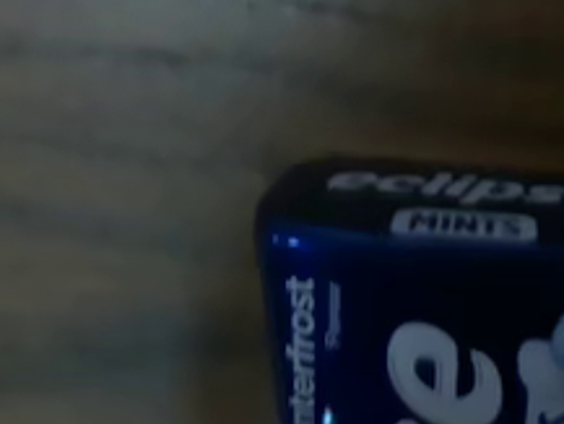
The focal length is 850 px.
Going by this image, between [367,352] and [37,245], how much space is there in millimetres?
49

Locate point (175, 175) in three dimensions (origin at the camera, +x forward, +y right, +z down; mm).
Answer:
(106, -11, -4)

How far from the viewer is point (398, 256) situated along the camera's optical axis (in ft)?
0.26

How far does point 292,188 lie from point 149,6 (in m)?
0.03

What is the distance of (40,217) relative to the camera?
112 mm

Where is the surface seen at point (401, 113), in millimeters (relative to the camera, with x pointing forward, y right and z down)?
(96, 13, -11)

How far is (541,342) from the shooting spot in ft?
0.25

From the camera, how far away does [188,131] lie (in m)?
0.10

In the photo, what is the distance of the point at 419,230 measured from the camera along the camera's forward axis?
7.9cm

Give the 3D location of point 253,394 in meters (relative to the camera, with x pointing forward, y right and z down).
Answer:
(0.113, -0.003, 0.024)

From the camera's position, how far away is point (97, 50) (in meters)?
0.10

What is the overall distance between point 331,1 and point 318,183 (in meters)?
0.02

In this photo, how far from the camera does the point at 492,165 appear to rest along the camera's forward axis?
95 millimetres

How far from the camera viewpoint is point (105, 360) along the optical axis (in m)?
0.12

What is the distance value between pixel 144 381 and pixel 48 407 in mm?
14

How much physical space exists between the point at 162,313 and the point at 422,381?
42mm

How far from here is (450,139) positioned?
0.312 ft
